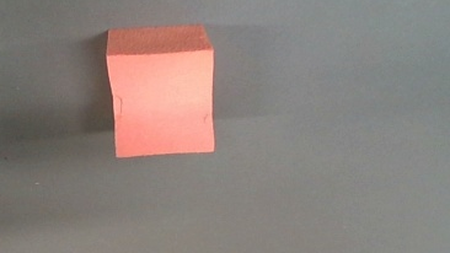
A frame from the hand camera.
In this image, is the orange block seen at (x=161, y=65) narrower than 26 millimetres? Write 1 for yes and 0 for no.
0
For this image, determine the depth of the orange block seen at (x=161, y=65).
Somewhere near 264 millimetres.
